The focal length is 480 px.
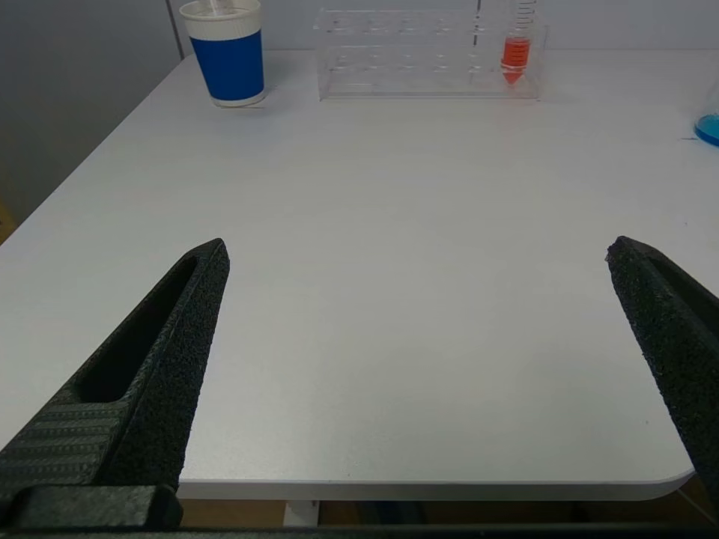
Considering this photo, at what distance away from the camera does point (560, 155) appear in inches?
16.46

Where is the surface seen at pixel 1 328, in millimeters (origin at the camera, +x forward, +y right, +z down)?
(288, -206, 34)

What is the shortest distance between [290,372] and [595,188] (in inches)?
11.05

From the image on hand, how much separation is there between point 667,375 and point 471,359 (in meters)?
0.166

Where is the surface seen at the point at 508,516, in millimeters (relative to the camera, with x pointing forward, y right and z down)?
(222, 70, 116)

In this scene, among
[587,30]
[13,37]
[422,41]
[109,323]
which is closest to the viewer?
[109,323]

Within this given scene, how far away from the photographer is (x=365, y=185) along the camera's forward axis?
15.40 inches

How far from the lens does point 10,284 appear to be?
31.7 centimetres

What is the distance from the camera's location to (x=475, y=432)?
22.4 cm

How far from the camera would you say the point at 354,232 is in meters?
0.344

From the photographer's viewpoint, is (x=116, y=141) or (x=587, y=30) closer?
(x=116, y=141)

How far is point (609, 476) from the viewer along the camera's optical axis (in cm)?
20.4

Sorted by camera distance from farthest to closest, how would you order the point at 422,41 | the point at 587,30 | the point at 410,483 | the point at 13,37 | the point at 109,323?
the point at 13,37
the point at 587,30
the point at 422,41
the point at 109,323
the point at 410,483

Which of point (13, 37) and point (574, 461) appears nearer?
point (574, 461)

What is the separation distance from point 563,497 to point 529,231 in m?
0.183

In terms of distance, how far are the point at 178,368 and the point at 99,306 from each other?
24.0cm

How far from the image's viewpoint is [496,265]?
0.311 m

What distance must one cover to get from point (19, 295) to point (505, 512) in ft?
1.004

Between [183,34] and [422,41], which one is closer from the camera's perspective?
[422,41]

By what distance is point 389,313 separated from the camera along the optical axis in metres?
0.282

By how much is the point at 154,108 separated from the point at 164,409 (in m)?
0.518

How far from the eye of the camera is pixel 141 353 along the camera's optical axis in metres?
0.090

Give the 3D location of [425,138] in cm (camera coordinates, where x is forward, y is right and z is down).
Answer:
(44.9, 6.3, -12.2)
